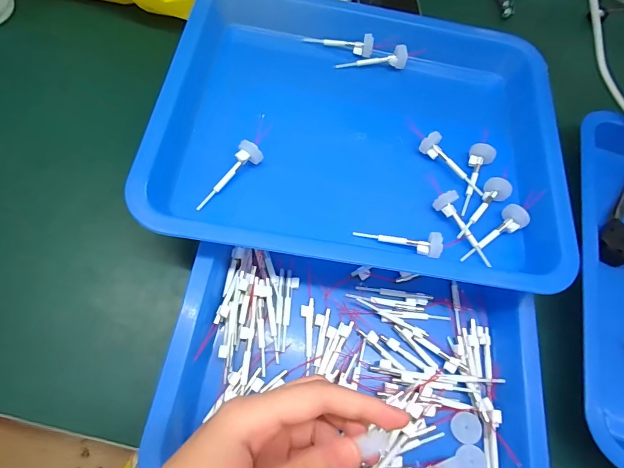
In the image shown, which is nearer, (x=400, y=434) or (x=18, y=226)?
(x=400, y=434)

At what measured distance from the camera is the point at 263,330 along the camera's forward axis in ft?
0.93

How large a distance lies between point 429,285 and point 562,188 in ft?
0.42

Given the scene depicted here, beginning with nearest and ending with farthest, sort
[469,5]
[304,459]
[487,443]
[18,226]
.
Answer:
1. [304,459]
2. [487,443]
3. [469,5]
4. [18,226]

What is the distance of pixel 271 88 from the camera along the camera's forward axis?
33.6cm

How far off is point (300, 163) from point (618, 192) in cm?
32.4

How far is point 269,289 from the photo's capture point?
0.29m

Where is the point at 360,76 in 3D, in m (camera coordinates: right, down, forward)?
(0.047, -0.152, 0.358)

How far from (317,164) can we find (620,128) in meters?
0.32

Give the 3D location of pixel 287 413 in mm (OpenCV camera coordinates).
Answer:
(-11, 84, 174)

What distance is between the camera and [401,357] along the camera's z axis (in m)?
0.29

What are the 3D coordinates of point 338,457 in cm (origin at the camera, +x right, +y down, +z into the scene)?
(1.1, 9.6, 15.9)

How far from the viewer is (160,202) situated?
265 millimetres

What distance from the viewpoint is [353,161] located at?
325 millimetres

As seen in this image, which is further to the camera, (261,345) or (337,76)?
(337,76)

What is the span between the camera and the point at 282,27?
0.36 m

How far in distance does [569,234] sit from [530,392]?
121 mm

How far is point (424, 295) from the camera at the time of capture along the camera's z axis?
0.30 m

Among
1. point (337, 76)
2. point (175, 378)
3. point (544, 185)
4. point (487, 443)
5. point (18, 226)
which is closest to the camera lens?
point (175, 378)

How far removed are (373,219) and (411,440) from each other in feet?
0.56

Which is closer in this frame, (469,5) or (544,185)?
(544,185)

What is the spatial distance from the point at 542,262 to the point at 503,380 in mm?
93

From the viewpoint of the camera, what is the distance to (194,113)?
1.021ft
